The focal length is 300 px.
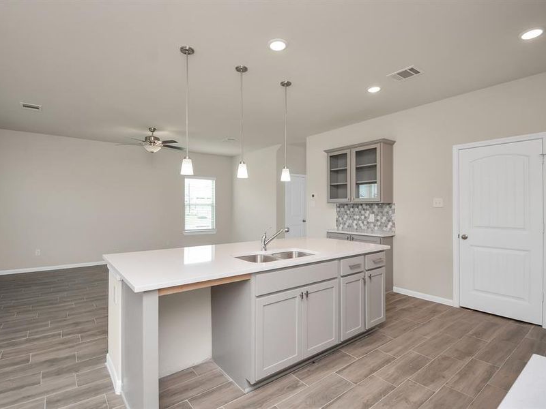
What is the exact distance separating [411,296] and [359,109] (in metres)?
2.76

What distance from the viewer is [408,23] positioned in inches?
90.0

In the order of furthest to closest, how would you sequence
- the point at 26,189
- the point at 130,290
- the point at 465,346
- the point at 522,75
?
the point at 26,189 → the point at 522,75 → the point at 465,346 → the point at 130,290

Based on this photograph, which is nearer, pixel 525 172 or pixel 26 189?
pixel 525 172

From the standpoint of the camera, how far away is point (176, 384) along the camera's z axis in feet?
7.04

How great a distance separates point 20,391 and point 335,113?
4518mm

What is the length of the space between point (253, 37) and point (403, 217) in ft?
10.5

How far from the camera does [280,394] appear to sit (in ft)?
6.60

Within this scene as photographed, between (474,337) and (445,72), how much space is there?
105 inches

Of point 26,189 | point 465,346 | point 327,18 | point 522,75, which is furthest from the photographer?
point 26,189

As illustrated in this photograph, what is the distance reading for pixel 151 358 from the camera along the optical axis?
5.30 ft

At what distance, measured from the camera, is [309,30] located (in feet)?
7.75

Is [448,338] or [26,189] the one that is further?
[26,189]

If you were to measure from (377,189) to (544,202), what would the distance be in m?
1.81

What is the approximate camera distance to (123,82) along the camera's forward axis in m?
3.33

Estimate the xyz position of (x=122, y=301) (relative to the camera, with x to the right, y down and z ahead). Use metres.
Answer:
(-1.02, 0.66, 1.99)

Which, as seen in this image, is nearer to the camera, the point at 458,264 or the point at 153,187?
the point at 458,264

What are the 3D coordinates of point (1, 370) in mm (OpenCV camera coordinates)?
(-2170, 1325, 2320)

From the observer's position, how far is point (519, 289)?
3293 millimetres

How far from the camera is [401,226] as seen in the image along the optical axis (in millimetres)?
4373

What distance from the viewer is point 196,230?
7.77 metres

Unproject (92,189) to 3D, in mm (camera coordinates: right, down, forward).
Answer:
(-3855, -312, 6243)

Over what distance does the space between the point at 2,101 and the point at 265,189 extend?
483cm
